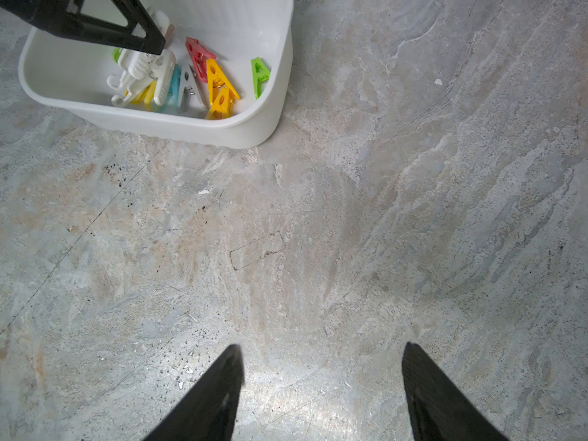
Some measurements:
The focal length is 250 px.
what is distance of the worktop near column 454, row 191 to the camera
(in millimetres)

231 mm

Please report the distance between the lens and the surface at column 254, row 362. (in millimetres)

229 mm

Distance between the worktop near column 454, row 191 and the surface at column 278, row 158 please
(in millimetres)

182 mm

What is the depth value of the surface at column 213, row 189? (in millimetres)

269 mm

